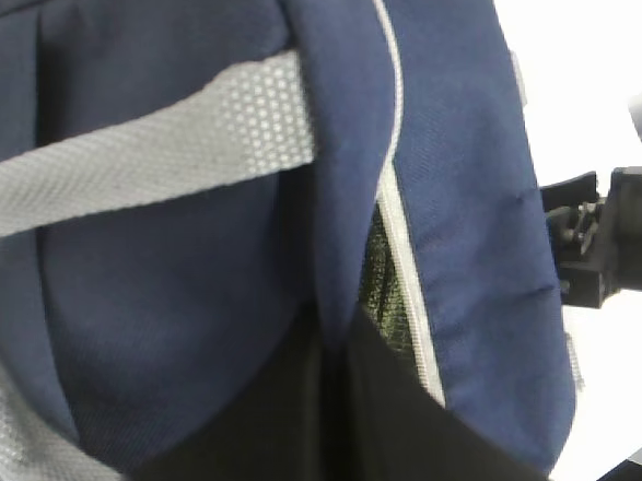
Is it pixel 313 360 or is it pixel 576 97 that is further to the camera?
pixel 576 97

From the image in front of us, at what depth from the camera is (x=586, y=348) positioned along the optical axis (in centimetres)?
57.2

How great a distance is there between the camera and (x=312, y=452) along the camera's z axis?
6.6 centimetres

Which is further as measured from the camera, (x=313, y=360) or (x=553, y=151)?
(x=553, y=151)

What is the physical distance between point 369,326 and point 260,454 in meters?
0.046

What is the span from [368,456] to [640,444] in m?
0.703

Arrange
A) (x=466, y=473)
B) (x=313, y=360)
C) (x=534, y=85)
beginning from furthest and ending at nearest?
1. (x=534, y=85)
2. (x=313, y=360)
3. (x=466, y=473)

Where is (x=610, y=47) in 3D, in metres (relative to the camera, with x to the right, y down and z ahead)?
(0.327, -0.218, 0.603)

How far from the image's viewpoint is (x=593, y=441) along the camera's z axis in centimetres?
57.9

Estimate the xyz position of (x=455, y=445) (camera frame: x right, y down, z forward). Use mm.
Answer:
(17, 25, 68)

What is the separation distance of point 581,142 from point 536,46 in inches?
4.61

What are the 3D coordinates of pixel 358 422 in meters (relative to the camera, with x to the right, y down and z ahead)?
(0.005, 0.026, 0.077)

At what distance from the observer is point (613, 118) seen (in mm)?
606

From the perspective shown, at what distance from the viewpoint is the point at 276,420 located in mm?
73

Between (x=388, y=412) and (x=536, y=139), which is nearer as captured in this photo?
(x=388, y=412)

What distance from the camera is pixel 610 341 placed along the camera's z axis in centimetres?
59.6

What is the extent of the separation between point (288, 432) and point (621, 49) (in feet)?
2.276

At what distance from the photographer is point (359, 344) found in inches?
3.84

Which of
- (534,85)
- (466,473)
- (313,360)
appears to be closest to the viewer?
(466,473)

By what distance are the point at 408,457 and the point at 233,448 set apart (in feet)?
0.068

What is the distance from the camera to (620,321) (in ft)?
1.993

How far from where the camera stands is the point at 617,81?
0.612 meters

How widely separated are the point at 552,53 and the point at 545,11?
42 mm
